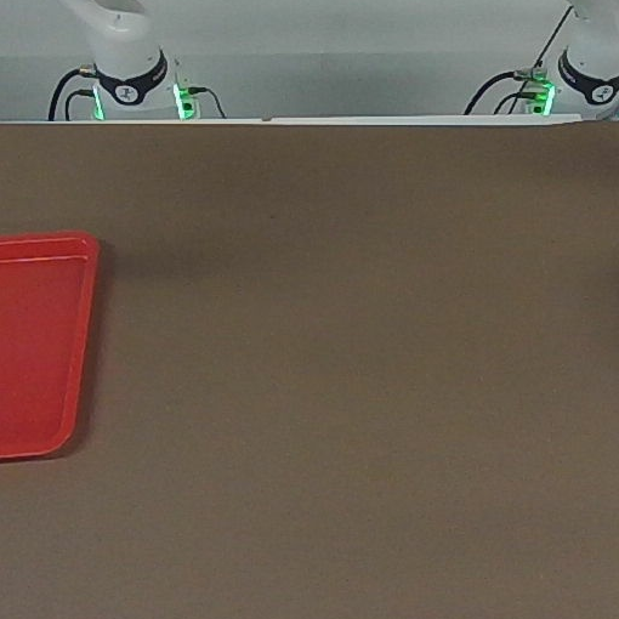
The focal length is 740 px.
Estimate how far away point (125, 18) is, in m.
1.196
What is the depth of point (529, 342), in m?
1.009
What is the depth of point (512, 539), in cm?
85.5
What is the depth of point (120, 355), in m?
0.985
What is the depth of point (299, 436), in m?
0.923
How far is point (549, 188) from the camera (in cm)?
117.5
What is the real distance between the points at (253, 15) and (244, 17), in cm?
2.2
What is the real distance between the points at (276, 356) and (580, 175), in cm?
56.7
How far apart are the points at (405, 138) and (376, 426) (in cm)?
51.5
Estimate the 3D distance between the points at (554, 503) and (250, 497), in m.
0.358
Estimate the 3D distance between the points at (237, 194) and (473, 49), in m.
0.999
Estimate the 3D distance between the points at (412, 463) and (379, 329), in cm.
19.1
